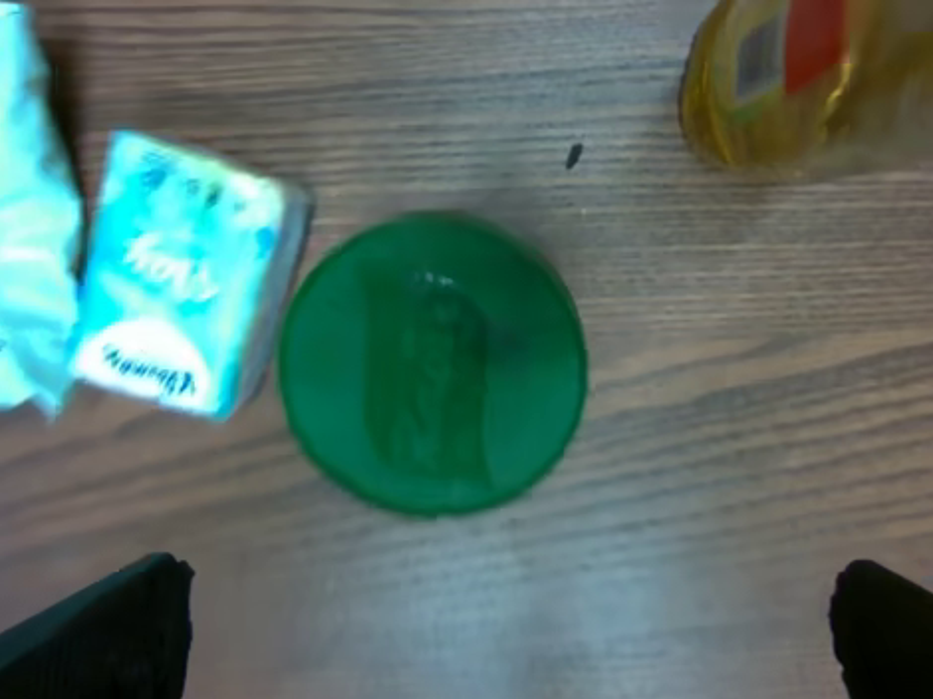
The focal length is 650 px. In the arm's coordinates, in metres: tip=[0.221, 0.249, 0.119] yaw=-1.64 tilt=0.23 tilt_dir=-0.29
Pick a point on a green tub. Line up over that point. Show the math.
Green tub: at (433, 366)
Going straight down, the gripper lands at: (516, 473)
Offset right in the picture ≈ -0.017 m
Offset up in the picture ≈ 0.024 m
Picture right, in the arm's axes = (cos(yaw), sin(yaw)) = (cos(-1.64), sin(-1.64)) = (-0.069, -0.998)
Picture up, in the arm's axes = (-sin(yaw), cos(yaw)) = (0.998, -0.069)
Move = offset right × picture right + offset up × picture up = -0.017 × (-0.069, -0.998) + 0.024 × (0.998, -0.069) = (0.025, 0.015) m
Goal = tip + move = (0.221, 0.249) + (0.025, 0.015) = (0.246, 0.264) m
Length of the move = √(0.025² + 0.015²) = 0.029 m
Lined up before the move (within 0.02 m)? 0.029 ≥ 0.02, so no
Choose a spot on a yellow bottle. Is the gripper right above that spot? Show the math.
Yellow bottle: at (769, 80)
Going straight down, the gripper lands at: (516, 473)
Offset right in the picture ≈ 0.055 m
Offset up in the picture ≈ 0.083 m
Picture right, in the arm's axes = (cos(yaw), sin(yaw)) = (cos(-1.64), sin(-1.64)) = (-0.069, -0.998)
Picture up, in the arm's axes = (-sin(yaw), cos(yaw)) = (0.998, -0.069)
Move = offset right × picture right + offset up × picture up = 0.055 × (-0.069, -0.998) + 0.083 × (0.998, -0.069) = (0.079, -0.061) m
Goal = tip + move = (0.221, 0.249) + (0.079, -0.061) = (0.300, 0.188) m
Length of the move = √(0.079² + (-0.061)²) = 0.100 m
Lined up (within 0.02 m)? 0.100 ≥ 0.02, so no
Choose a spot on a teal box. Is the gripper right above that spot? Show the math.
Teal box: at (175, 273)
Going straight down, the gripper lands at: (516, 473)
Offset right in the picture ≈ -0.096 m
Offset up in the picture ≈ 0.037 m
Picture right, in the arm's axes = (cos(yaw), sin(yaw)) = (cos(-1.64), sin(-1.64)) = (-0.069, -0.998)
Picture up, in the arm's axes = (-sin(yaw), cos(yaw)) = (0.998, -0.069)
Move = offset right × picture right + offset up × picture up = -0.096 × (-0.069, -0.998) + 0.037 × (0.998, -0.069) = (0.044, 0.093) m
Goal = tip + move = (0.221, 0.249) + (0.044, 0.093) = (0.265, 0.342) m
Length of the move = √(0.044² + 0.093²) = 0.103 m
Lined up (within 0.02 m)? 0.103 ≥ 0.02, so no
